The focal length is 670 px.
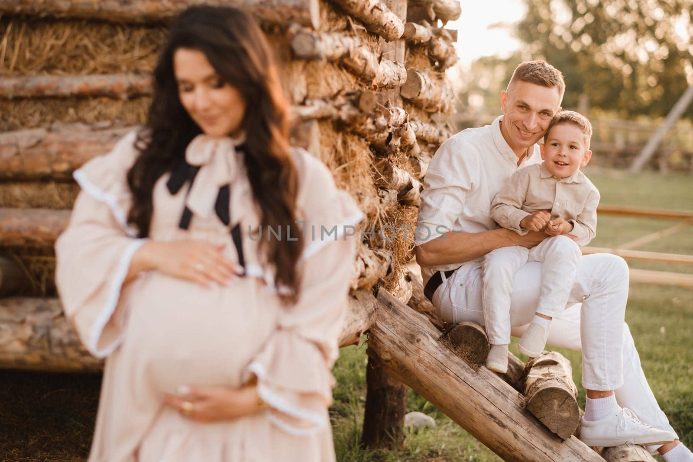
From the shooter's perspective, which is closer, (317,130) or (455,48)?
(317,130)

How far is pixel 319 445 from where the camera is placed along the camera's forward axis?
6.60 ft

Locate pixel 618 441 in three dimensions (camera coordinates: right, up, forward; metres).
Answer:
(1.27, -0.98, 3.10)

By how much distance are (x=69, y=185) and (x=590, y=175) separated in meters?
23.6

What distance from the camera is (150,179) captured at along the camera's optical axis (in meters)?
1.92

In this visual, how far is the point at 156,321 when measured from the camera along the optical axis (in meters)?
1.87

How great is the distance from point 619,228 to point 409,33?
451 inches

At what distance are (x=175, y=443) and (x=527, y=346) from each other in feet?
5.96

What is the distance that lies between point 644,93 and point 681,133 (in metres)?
6.39

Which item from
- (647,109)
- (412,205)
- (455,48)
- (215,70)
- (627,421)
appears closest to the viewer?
(215,70)

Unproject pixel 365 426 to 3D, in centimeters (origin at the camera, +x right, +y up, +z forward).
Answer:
(13, -130, 443)

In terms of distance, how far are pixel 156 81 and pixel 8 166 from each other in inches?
30.9

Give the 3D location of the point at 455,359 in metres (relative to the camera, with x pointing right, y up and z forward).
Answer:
(0.51, -0.60, 3.12)

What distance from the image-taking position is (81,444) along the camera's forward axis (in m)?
3.85

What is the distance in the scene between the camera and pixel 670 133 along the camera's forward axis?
28469 mm

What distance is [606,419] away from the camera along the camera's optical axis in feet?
10.2

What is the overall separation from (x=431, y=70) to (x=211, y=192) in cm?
304

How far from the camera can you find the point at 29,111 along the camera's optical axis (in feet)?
8.07

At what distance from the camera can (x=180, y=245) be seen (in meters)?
1.90

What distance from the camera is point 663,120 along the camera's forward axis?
34750 millimetres

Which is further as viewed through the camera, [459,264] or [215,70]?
[459,264]

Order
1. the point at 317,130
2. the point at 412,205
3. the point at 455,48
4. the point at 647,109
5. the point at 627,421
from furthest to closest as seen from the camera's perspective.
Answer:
the point at 647,109 → the point at 455,48 → the point at 412,205 → the point at 627,421 → the point at 317,130

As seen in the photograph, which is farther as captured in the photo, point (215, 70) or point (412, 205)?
point (412, 205)
